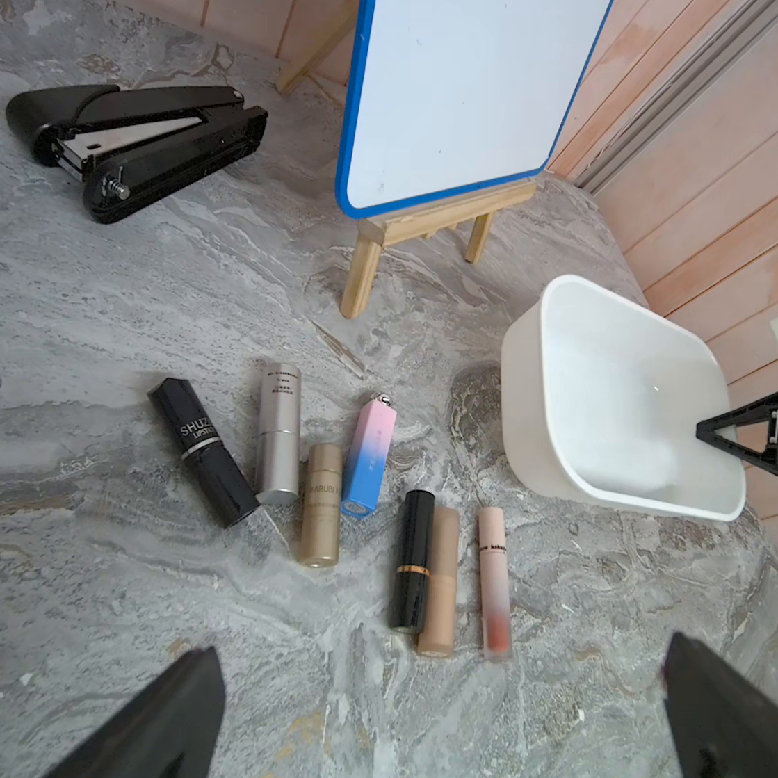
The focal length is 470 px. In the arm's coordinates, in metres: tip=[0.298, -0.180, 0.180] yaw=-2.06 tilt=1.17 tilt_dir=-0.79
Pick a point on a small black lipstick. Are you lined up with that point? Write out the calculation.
Small black lipstick: pixel (206, 455)
Where the gripper would land if it went straight down: (228, 707)
Offset right in the picture ≈ -0.041 m
Offset up in the picture ≈ 0.097 m
Picture right, in the arm's axes = (cos(yaw), sin(yaw)) = (cos(-2.06), sin(-2.06)) = (-0.470, -0.883)
Picture up, in the arm's axes = (-sin(yaw), cos(yaw)) = (0.883, -0.470)
Move = offset right × picture right + offset up × picture up = -0.041 × (-0.470, -0.883) + 0.097 × (0.883, -0.470) = (0.105, -0.009) m
Target = tip + move = (0.298, -0.180) + (0.105, -0.009) = (0.403, -0.189) m
Length of the move = √(0.105² + (-0.009)²) = 0.105 m
Lined up (within 0.02 m)? 0.105 ≥ 0.02, so no
